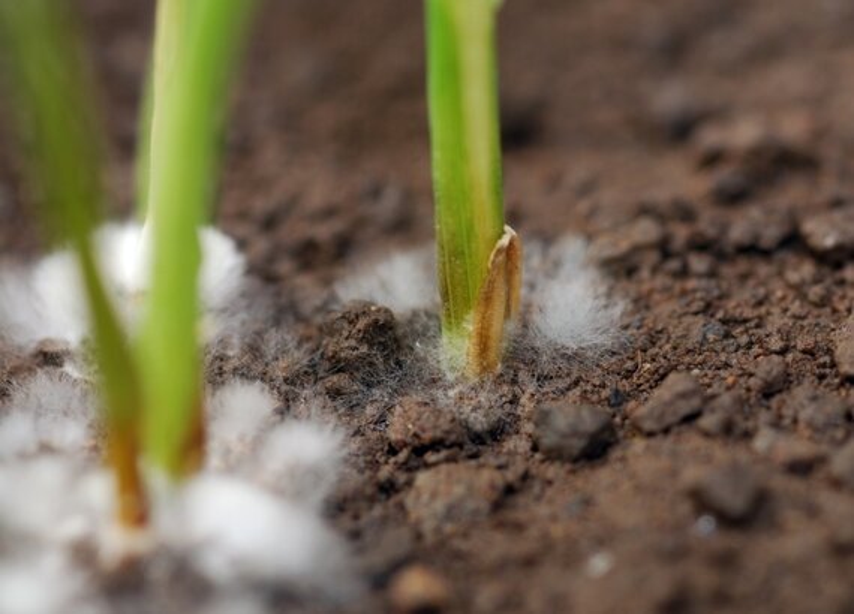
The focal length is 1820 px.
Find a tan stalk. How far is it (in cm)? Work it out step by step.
Location: (495, 306)
Opposite edges: (478, 376), (513, 229)
Apparent size = √((513 - 478)² + (376 - 229)²) = 151 px
Physical size ≈ 1.1 cm
Distance = focal length × physical size / apparent size = 1820 × 1.1 / 151 = 13.3 cm
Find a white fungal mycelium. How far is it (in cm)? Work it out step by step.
Location: (546, 292)
Opposite edges: (339, 280), (621, 304)
Apparent size = √((621 - 339)² + (304 - 280)²) = 283 px
Physical size ≈ 2.4 cm
Distance = focal length × physical size / apparent size = 1820 × 2.4 / 283 = 15.4 cm
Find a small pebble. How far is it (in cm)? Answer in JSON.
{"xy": [573, 432], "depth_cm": 13.0}
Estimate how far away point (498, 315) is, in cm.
13.8
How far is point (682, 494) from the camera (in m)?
0.122
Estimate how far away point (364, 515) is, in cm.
12.6
